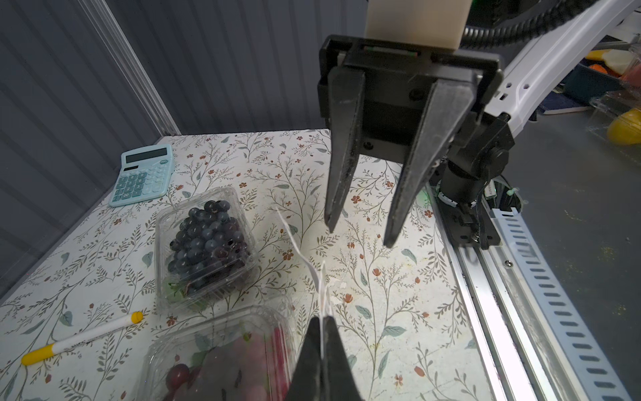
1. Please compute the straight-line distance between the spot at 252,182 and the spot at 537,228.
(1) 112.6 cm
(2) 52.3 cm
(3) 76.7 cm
(2) 52.3 cm
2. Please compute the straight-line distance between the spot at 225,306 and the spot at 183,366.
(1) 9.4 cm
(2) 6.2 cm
(1) 9.4 cm
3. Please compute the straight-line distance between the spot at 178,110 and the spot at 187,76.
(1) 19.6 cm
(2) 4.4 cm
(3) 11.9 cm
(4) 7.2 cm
(3) 11.9 cm
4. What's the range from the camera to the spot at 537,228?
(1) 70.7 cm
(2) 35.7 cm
(2) 35.7 cm
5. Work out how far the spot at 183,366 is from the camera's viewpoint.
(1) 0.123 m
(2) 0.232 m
(2) 0.232 m
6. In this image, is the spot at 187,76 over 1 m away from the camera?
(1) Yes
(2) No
(2) No
